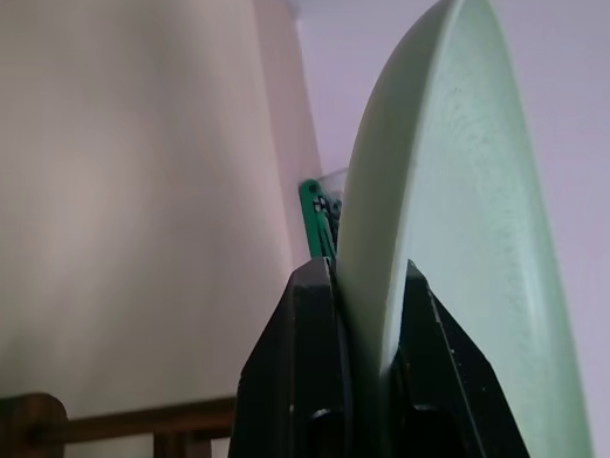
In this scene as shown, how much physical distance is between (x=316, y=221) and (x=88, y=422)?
423 millimetres

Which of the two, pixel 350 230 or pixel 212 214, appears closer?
pixel 350 230

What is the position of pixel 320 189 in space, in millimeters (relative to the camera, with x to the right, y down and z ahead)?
(18, -47, 554)

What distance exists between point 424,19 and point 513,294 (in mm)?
149

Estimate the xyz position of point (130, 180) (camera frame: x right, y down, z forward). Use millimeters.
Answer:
(-94, -26, 247)

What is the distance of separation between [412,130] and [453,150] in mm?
96

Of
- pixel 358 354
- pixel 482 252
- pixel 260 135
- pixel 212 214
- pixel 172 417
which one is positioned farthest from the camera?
pixel 260 135

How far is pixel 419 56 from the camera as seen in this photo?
3.13 inches

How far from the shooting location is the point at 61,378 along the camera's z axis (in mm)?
174

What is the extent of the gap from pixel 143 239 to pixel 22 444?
12.3 cm

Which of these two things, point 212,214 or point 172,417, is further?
point 212,214

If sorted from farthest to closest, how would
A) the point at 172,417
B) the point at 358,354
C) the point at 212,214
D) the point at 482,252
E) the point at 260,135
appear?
the point at 260,135 > the point at 212,214 > the point at 482,252 > the point at 172,417 > the point at 358,354

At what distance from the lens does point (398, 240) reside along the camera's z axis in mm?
67

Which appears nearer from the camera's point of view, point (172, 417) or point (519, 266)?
point (172, 417)

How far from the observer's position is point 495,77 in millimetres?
165

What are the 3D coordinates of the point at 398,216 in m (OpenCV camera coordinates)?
(0.014, -0.002, 0.068)

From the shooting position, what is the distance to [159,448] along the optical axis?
20.9cm

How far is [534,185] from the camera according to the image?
0.690 ft

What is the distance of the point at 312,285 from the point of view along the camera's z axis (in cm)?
7.3

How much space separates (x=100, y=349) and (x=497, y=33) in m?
0.20

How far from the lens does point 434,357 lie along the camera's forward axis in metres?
0.06

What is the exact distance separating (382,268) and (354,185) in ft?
0.06

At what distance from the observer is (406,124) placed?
0.236 ft
